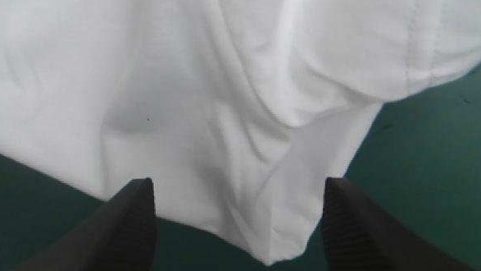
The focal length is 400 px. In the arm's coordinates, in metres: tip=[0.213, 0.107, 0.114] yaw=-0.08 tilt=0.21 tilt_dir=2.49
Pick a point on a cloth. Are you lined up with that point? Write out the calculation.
Cloth: pixel (218, 60)
Where the gripper would land: (246, 175)
Offset right in the picture ~ -0.007 m
Offset up in the picture ~ 0.043 m
Picture right, in the arm's axes = (cos(yaw), sin(yaw)) = (cos(-0.08), sin(-0.08)) = (0.997, -0.080)
Picture up, in the arm's axes = (-sin(yaw), cos(yaw)) = (0.080, 0.997)
Move = offset right * picture right + offset up * picture up = -0.007 * (0.997, -0.080) + 0.043 * (0.080, 0.997) = (-0.004, 0.043) m
New position = tip + move = (0.213, 0.107) + (-0.004, 0.043) = (0.209, 0.150) m
Length of the move = sqrt((-0.004)**2 + 0.043**2) = 0.043 m
Lined up (within 0.02 m)? 0.043 >= 0.02, so no
